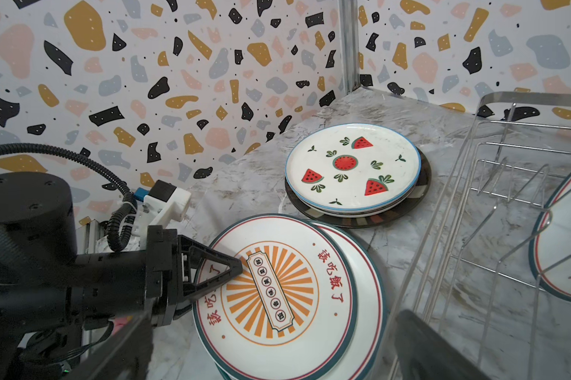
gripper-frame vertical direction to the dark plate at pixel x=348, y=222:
down
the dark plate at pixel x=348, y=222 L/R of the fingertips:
right
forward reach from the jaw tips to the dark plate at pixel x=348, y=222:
0.22 meters
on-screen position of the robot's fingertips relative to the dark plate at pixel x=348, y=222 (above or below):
below
